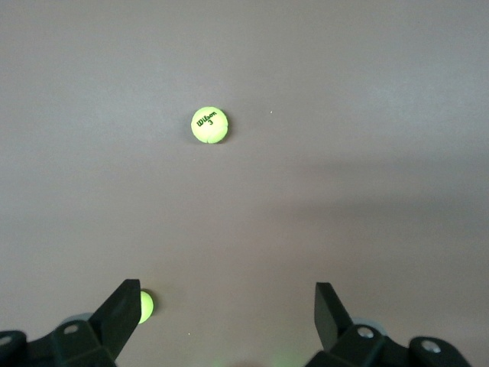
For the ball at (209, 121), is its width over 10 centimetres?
No.

